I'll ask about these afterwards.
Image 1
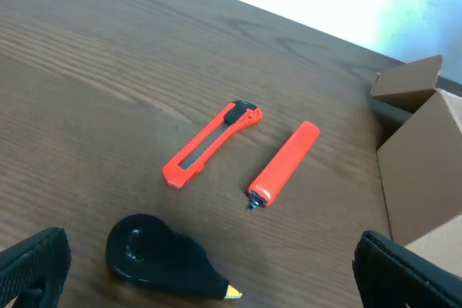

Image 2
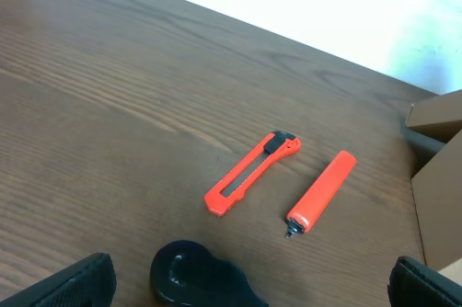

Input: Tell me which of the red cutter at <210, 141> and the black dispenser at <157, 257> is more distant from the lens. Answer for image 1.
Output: red cutter
